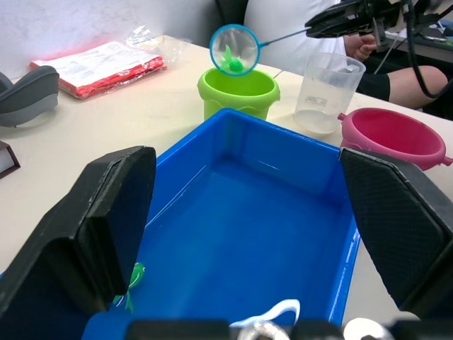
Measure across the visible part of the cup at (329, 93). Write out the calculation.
Actual size ≈ 7.5 cm
Edges: (303, 82), (349, 103)
Size in pixels = √((349 − 303)² + (103 − 82)²) = 51 px
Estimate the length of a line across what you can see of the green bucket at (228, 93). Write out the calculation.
Actual size ≈ 10.0 cm
Edges: (199, 93), (279, 93)
Size in pixels = 279 − 199 = 80 px
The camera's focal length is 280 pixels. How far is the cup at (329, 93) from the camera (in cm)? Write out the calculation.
Distance = focal length × actual size ÷ size in pixels = 280 × 7.5 ÷ 51 = 41.2 cm
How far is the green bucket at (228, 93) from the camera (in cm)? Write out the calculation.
Distance = focal length × actual size ÷ size in pixels = 280 × 10.0 ÷ 80 = 35.0 cm
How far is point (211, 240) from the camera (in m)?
0.268
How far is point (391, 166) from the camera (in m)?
0.070
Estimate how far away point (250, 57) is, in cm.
38.1
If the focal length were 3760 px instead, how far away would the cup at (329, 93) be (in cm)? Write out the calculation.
Distance = focal length × actual size ÷ size in pixels = 3760 × 7.5 ÷ 51 = 552.9 cm
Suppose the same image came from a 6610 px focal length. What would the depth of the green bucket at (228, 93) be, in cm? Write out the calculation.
Distance = focal length × actual size ÷ size in pixels = 6610 × 10.0 ÷ 80 = 826.2 cm
